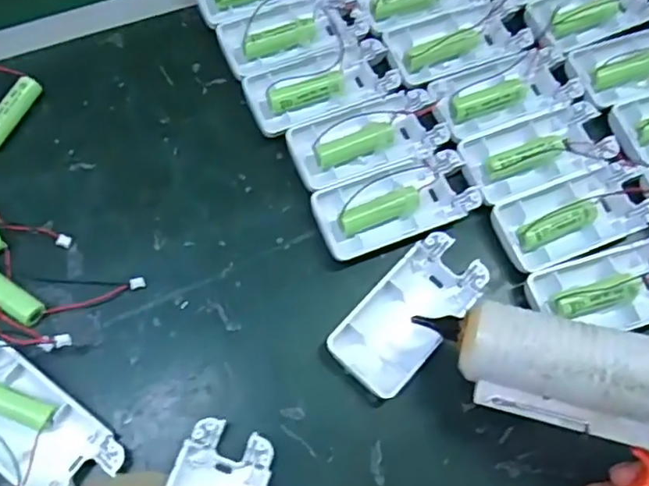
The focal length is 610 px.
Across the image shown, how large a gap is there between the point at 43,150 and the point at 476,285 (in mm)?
270

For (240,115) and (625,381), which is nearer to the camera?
(625,381)

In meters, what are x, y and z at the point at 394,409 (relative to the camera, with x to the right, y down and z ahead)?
(0.037, 0.088, 0.325)

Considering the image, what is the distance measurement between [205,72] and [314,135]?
88 mm

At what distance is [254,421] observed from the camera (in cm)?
31.9

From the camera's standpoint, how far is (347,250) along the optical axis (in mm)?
347

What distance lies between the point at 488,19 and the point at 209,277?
0.252 m

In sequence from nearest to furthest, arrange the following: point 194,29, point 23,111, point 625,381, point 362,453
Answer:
point 625,381, point 362,453, point 23,111, point 194,29

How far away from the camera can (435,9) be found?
407 millimetres

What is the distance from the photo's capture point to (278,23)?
0.398 m

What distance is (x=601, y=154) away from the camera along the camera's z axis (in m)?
0.382

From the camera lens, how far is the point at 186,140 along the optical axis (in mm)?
374

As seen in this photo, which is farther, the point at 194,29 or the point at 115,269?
the point at 194,29

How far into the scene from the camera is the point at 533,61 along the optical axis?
1.335 ft

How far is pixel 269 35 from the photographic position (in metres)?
0.390

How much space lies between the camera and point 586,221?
36.2 centimetres

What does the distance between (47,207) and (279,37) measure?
180 mm

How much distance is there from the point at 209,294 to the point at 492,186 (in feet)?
0.593

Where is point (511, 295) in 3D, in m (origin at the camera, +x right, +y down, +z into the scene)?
(0.110, 0.031, 0.366)

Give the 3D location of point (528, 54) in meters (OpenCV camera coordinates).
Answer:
(0.134, -0.125, 0.410)

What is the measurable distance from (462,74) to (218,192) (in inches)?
6.85

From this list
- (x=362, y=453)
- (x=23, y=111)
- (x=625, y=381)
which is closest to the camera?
(x=625, y=381)
